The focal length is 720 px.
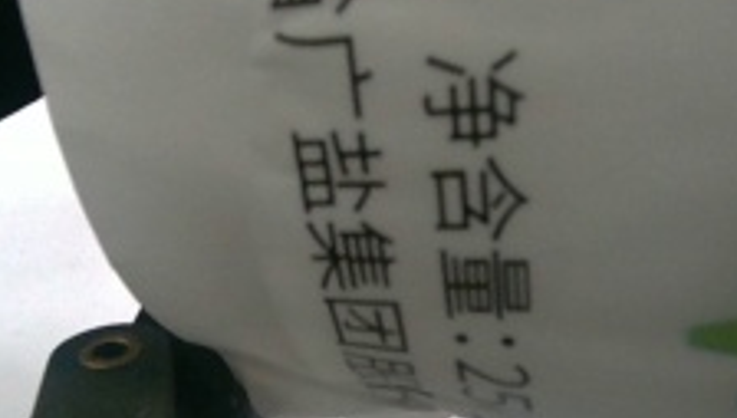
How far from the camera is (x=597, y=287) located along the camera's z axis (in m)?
0.06

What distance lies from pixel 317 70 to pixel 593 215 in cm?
2.3

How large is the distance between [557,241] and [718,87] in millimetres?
15

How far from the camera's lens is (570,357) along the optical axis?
5.9 cm

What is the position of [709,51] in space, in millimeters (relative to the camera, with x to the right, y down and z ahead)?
(22, -10, 45)

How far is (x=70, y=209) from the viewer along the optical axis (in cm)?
32.2

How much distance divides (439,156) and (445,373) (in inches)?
0.84

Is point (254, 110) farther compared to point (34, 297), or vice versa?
point (34, 297)

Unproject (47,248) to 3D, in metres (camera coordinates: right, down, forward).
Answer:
(-0.136, 0.017, 0.299)

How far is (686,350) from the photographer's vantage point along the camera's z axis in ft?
0.18

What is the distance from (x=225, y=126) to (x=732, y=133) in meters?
0.04

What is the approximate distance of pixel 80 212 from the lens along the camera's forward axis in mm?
318

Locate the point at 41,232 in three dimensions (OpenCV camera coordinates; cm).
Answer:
(-14.4, 1.0, 30.9)

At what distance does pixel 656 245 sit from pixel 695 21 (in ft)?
0.05

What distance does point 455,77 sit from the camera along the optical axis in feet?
0.16

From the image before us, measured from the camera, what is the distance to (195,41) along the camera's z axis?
5.4 centimetres

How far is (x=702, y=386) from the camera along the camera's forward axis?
57 mm

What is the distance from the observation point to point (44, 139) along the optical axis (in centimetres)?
38.1

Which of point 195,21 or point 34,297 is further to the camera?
point 34,297
